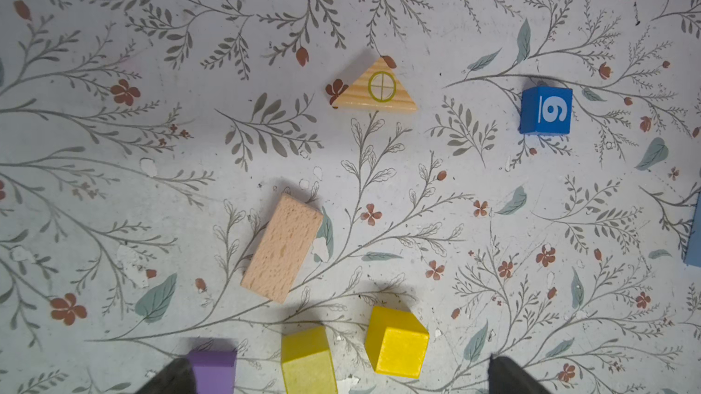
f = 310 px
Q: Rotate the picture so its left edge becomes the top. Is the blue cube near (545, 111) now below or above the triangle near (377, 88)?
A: below
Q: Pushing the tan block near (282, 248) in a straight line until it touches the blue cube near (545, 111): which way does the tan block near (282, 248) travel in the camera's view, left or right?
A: right
